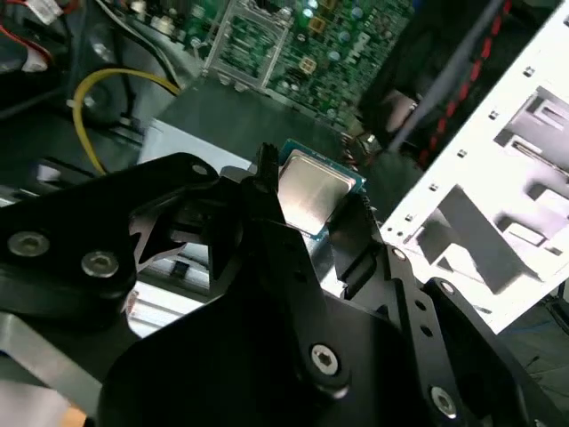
How far is the spot at pixel (356, 62) from me, looking through this camera in mm? Number only.
Answer: 301
If I'm looking through this camera, how far away is the small square silver-topped cpu located at (310, 189) in mm? Number only.
Answer: 150
What's the length of the vector from the small square silver-topped cpu located at (310, 189) to the spot at pixel (438, 253) in mm? Number only.
Answer: 283
